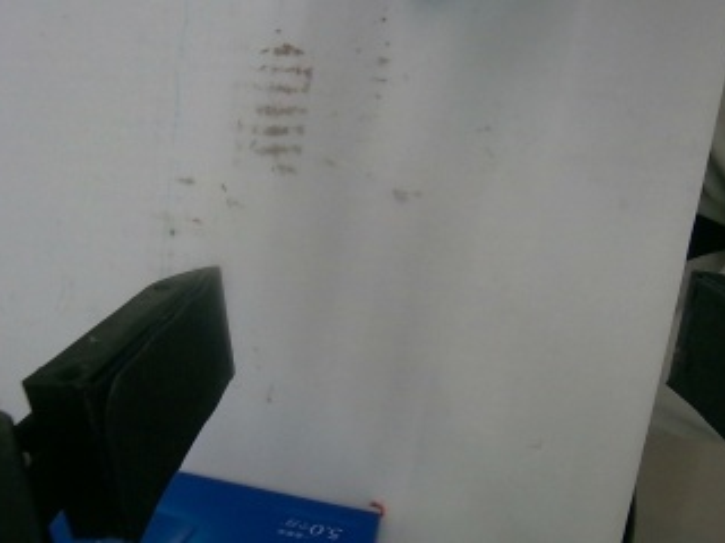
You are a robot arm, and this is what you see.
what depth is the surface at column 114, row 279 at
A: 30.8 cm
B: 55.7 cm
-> A
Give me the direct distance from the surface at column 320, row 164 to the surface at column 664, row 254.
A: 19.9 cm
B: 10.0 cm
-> A
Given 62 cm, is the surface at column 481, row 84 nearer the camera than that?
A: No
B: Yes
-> B
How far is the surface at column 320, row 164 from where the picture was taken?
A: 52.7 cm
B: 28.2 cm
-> B
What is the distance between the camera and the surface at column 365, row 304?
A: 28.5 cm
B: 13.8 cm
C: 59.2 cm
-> A
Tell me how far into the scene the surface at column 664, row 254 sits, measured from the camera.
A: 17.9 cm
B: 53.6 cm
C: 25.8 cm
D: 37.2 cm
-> C
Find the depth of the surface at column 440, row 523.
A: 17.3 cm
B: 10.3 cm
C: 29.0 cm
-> C
